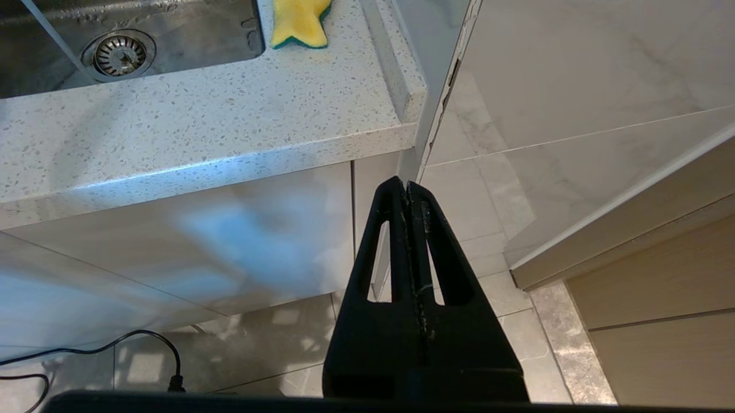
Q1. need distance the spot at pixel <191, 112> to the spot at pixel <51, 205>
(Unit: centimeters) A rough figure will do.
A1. Approx. 13 cm.

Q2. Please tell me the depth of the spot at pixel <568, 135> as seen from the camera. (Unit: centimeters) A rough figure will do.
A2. Approx. 35 cm.

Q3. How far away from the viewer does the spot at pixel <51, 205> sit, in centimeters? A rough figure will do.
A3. Approx. 28 cm.

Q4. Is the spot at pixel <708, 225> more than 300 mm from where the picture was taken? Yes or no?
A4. Yes.

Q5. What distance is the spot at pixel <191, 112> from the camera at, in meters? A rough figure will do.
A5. Approx. 0.30 m.

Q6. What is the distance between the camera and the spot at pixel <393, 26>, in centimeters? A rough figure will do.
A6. Approx. 28 cm.

